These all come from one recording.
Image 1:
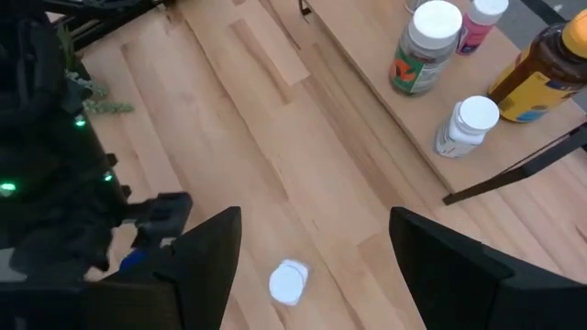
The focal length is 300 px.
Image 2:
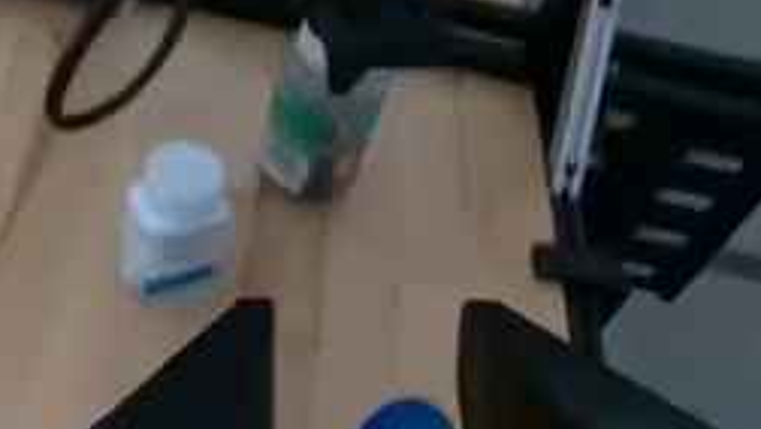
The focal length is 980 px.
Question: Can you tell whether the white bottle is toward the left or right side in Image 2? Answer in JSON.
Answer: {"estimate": "left"}

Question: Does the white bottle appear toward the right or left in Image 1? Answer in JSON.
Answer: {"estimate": "right"}

